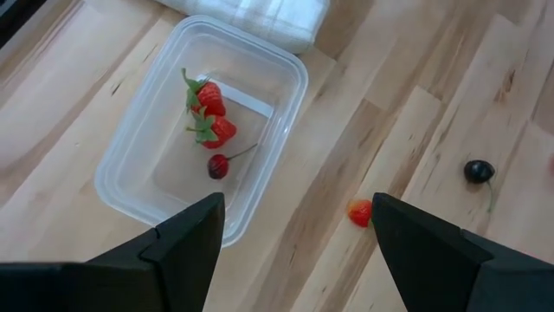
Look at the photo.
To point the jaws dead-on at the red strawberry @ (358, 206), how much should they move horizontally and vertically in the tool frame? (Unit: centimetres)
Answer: Right 6.6 centimeters, then down 8.0 centimeters.
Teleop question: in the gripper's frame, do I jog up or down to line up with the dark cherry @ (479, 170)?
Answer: Down.
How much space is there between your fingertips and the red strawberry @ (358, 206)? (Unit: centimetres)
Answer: About 17.5 centimeters.
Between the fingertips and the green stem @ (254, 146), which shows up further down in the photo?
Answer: The fingertips.
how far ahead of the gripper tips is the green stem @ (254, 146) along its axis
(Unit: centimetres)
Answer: About 17.1 centimeters.
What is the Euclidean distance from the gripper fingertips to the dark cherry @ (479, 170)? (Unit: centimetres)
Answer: About 26.5 centimeters.
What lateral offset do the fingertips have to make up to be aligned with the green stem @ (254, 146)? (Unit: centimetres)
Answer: Left 3.5 centimeters.
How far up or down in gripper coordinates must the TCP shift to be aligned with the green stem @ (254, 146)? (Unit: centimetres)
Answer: Down 2.8 centimeters.
